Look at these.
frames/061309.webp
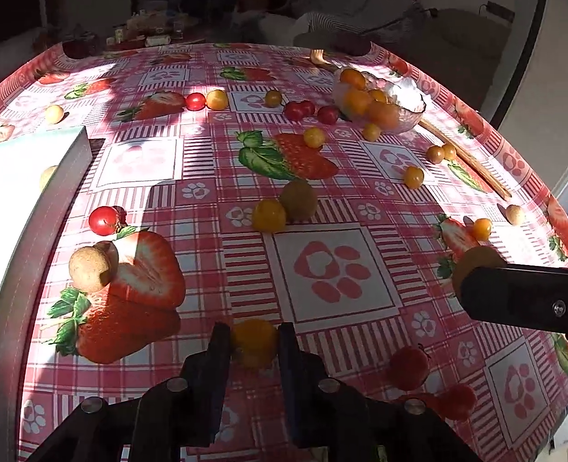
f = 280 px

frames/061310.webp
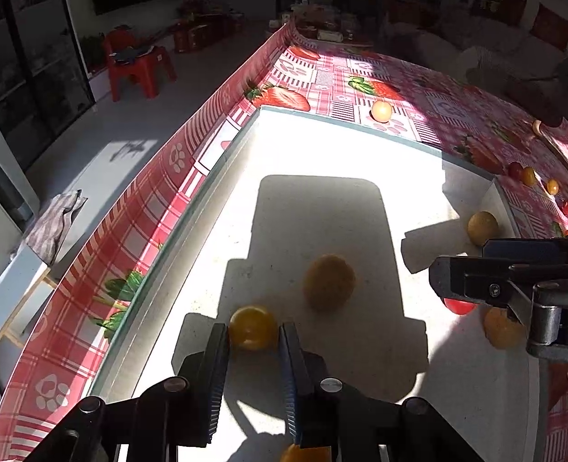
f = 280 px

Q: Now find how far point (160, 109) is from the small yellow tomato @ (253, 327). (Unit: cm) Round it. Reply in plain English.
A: ~172 centimetres
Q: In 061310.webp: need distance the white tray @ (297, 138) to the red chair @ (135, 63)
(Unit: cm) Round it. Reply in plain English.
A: Looks like 187 centimetres.
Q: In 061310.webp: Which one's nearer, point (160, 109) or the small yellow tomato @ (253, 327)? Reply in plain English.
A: The small yellow tomato @ (253, 327) sits closer.
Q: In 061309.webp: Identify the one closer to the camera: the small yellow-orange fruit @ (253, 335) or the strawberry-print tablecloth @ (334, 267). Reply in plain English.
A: Going with the small yellow-orange fruit.
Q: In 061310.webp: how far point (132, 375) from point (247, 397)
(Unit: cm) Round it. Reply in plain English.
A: Estimated: 5 centimetres.
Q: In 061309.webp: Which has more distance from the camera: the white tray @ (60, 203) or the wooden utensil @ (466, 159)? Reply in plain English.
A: the wooden utensil
